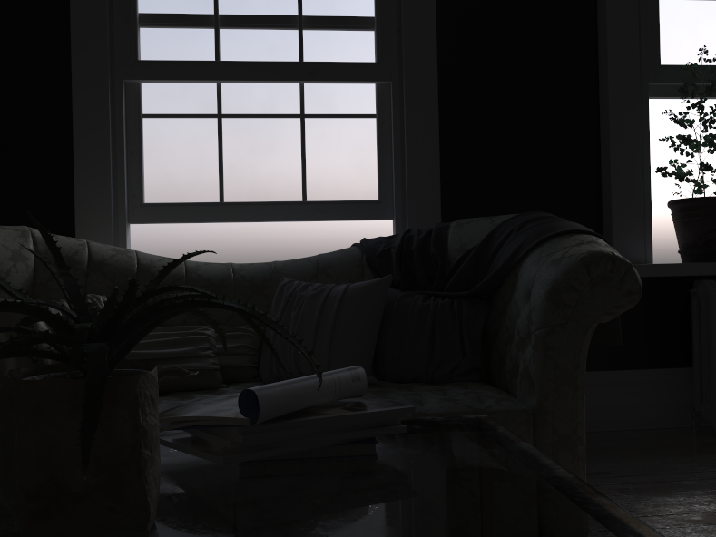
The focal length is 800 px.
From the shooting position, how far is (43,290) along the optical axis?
11.2 feet

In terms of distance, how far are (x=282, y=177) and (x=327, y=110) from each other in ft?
1.40

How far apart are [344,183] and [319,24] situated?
832mm

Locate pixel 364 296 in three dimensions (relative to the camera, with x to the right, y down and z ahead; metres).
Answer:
(0.03, 0.11, 3.25)

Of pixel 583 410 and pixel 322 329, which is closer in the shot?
pixel 583 410

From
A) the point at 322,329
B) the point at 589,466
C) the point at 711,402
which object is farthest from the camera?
the point at 711,402

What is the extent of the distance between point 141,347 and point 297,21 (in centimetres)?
201

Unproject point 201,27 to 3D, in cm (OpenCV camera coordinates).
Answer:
(-80, -123, 417)

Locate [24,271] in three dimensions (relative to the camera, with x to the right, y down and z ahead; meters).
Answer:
(-1.36, 0.01, 3.35)

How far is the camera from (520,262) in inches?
122

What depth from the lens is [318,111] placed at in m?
4.27

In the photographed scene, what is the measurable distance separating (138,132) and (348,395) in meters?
3.11

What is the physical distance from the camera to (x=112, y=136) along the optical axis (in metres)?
4.12

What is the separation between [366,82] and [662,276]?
6.08ft

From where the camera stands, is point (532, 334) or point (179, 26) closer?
point (532, 334)

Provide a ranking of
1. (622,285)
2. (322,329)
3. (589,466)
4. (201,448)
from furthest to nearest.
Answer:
1. (589,466)
2. (322,329)
3. (622,285)
4. (201,448)

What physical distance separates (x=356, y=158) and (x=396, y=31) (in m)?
0.69

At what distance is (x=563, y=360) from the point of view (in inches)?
105

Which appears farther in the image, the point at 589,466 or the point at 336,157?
the point at 336,157

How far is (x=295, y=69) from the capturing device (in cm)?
418

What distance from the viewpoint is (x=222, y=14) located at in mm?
4180

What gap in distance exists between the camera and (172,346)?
10.3 ft

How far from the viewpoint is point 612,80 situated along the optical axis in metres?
4.28
